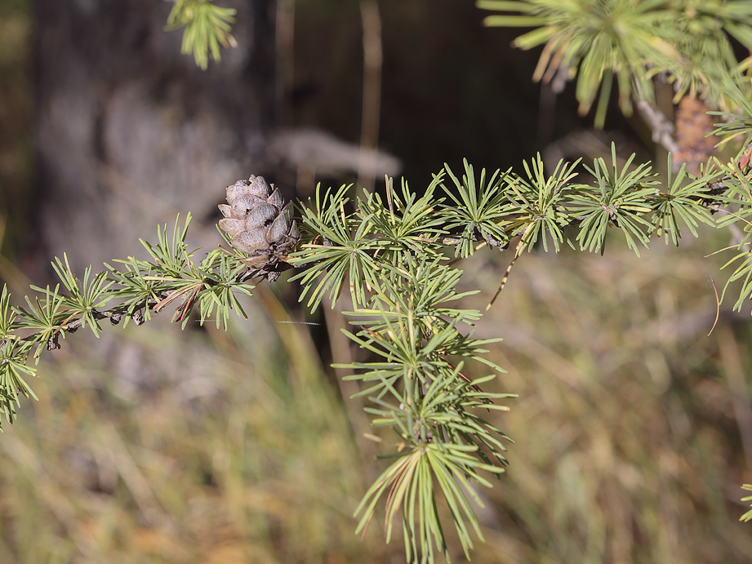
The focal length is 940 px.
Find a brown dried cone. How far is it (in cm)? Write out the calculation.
Location: (260, 226)
Edges: (246, 179), (274, 280)
Apparent size = sqrt((274 - 246)**2 + (280 - 179)**2) = 105 px
Actual size ~ 3.0 cm
Distance = focal length * actual size / apparent size = 940 * 3.0 / 105 = 26.9 cm
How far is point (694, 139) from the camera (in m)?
0.345
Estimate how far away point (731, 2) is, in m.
0.359
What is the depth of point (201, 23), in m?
0.362
